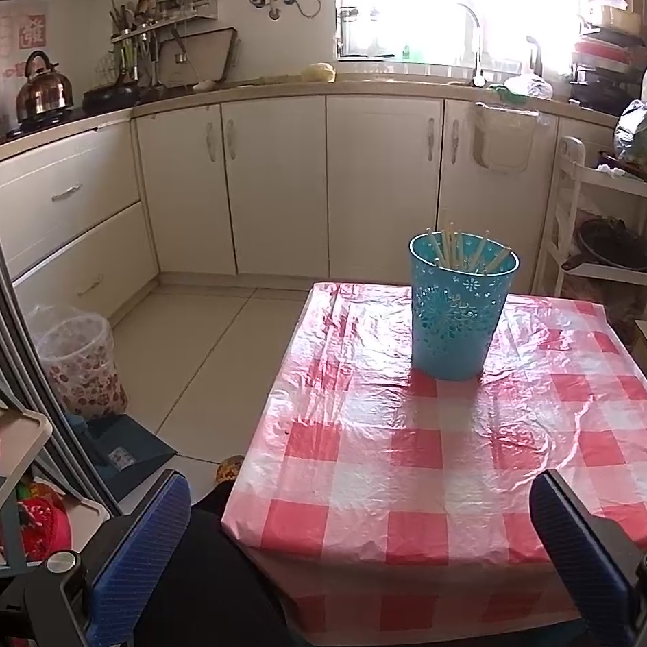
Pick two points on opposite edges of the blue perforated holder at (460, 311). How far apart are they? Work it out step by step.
Physical size ≈ 10.9 cm
Edge pixels: (412, 302), (499, 320)
Size in the image = √((499 - 412)² + (320 - 302)²) = 89 px
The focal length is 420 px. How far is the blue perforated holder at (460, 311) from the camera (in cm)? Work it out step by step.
Depth = focal length · physical size / size in the image = 420 · 10.9 / 89 = 51.4 cm
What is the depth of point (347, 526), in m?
0.363
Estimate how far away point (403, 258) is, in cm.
146.9
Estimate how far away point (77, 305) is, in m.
1.162
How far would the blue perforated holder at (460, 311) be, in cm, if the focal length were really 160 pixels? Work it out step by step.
Depth = focal length · physical size / size in the image = 160 · 10.9 / 89 = 19.6 cm
